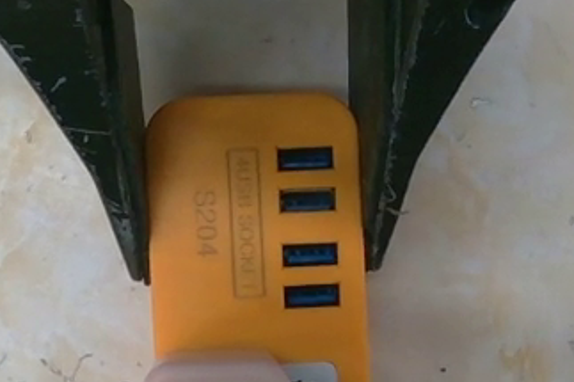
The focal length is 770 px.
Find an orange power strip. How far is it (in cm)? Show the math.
Position in the image: (256, 233)
Opposite edges: (152, 274), (363, 262)
Size in the image = √((363 − 152)² + (274 − 262)²) = 211 px
Physical size ≈ 4.7 cm
Distance = focal length × physical size ÷ size in the image = 770 × 4.7 ÷ 211 = 17.2 cm
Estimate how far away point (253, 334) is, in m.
0.172
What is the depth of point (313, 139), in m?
0.172
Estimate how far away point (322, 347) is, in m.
0.173
